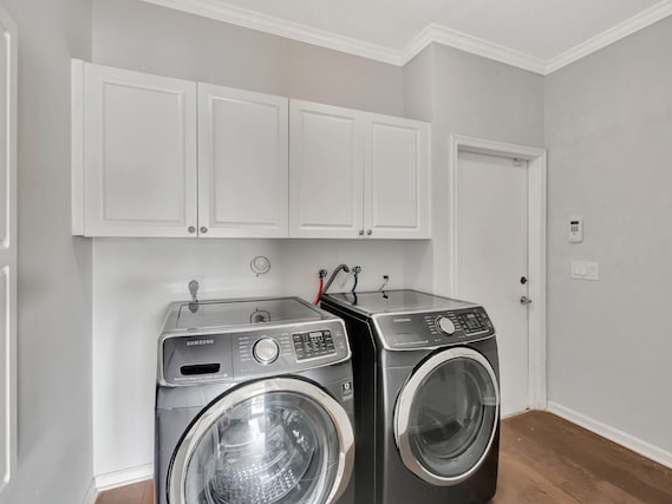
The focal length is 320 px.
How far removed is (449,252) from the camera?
2.19 metres

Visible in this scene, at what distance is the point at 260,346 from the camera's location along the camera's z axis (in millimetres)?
1215

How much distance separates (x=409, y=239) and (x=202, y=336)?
143cm

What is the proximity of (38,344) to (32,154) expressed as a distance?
646 millimetres

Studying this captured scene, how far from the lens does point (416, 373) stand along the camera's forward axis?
4.69 feet

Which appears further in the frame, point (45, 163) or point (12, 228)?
point (45, 163)

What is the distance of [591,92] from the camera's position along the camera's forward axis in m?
2.31

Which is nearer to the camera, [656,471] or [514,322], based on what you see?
[656,471]

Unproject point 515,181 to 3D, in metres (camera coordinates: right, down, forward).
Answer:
(1.42, -0.56, 2.60)

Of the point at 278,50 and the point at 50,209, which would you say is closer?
the point at 50,209

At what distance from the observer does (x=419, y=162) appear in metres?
2.11

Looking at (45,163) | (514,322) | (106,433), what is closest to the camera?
(45,163)

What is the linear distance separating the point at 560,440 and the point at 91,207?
3.07 m

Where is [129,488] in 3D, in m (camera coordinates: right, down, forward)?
(-1.11, 1.27, 1.70)

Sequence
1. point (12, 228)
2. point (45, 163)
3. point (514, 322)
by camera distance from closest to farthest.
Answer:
point (12, 228), point (45, 163), point (514, 322)

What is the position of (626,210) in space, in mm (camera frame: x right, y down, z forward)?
(1875, -267, 2139)

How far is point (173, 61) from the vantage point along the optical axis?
180 centimetres

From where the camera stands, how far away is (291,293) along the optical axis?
206 cm

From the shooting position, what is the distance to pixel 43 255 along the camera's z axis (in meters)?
1.11

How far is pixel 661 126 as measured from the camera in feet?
6.49

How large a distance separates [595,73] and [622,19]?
31 centimetres

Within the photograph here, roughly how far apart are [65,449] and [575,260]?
3.16 metres

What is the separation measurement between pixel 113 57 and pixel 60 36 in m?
0.48
